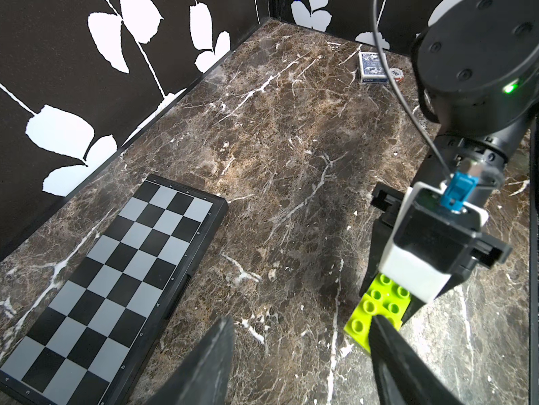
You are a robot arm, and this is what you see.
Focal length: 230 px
Operator: How much should the end effector move right or left, up or down, and forward or back to get to the chequered board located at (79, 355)? A rough figure will do.
Robot: 0.25 meters left, 0.18 meters down and 0.09 meters forward.
Operator: Give the straight-line distance between the green toy block and the tool tip. A rough figure will do.
Robot: About 0.13 meters straight-line.
